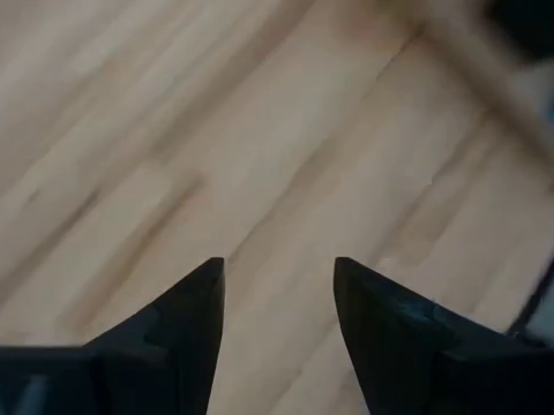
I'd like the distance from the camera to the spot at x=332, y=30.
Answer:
46.1 cm from the camera.
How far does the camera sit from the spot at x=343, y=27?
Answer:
Somewhere near 46.6 cm.
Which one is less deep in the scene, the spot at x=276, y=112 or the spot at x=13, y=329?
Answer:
Pretty sure it's the spot at x=13, y=329.
